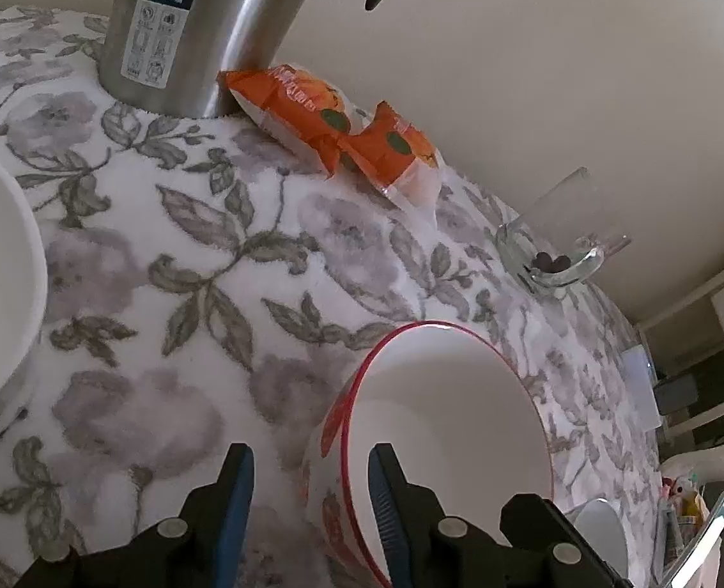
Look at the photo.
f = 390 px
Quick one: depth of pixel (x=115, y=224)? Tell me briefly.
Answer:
The scene depth at pixel (x=115, y=224) is 16.2 cm.
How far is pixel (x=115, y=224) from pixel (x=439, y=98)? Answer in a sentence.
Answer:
The segment joining pixel (x=115, y=224) and pixel (x=439, y=98) has a length of 34.3 cm.
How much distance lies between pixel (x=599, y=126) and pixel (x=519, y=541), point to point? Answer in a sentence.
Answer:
The segment joining pixel (x=599, y=126) and pixel (x=519, y=541) has a length of 45.1 cm.
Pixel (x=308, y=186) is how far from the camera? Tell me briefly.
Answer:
The z-distance from the camera to pixel (x=308, y=186) is 25.0 cm.
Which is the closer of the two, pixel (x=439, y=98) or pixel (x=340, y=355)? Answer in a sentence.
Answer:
Out of pixel (x=439, y=98) and pixel (x=340, y=355), closest to the camera is pixel (x=340, y=355).
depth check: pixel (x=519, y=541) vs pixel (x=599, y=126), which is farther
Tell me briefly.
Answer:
For pixel (x=519, y=541) versus pixel (x=599, y=126), the deeper object is pixel (x=599, y=126).
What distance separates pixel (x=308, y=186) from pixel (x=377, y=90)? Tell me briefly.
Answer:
The 3D distance between pixel (x=308, y=186) and pixel (x=377, y=90) comes to 19.9 cm.
